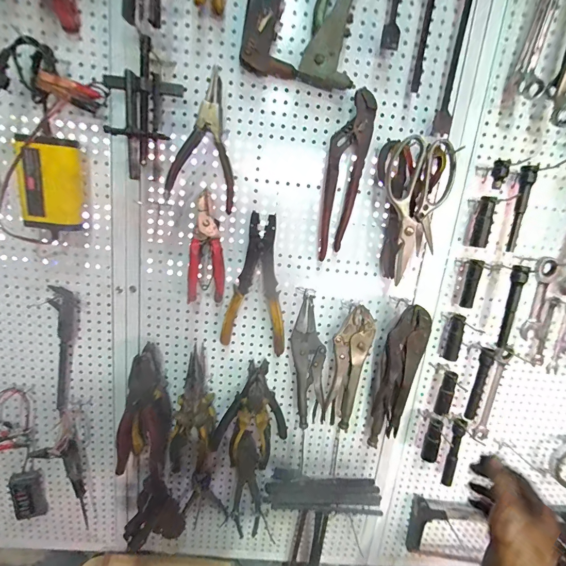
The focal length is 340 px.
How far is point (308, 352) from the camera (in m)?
0.505
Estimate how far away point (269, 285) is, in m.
0.526
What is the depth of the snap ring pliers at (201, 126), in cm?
44.6
